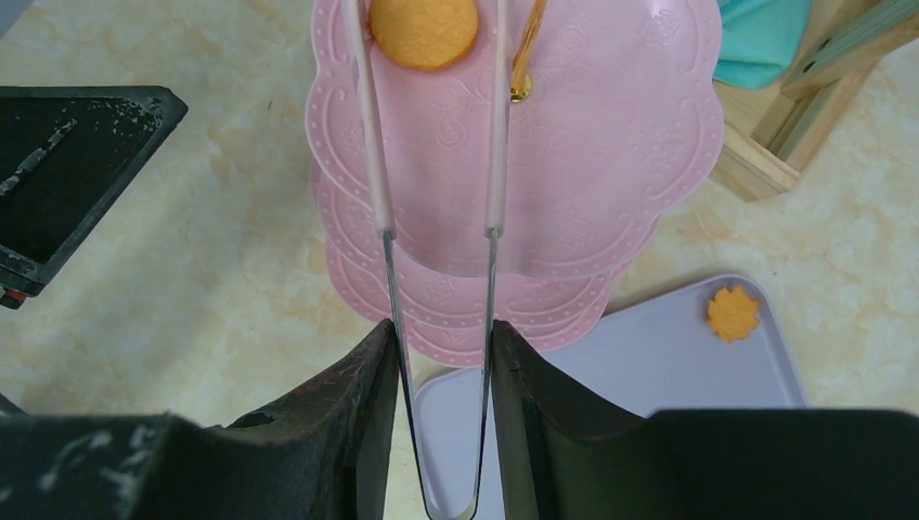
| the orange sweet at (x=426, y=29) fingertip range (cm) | 11.2 |
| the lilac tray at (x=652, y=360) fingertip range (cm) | 29.1 |
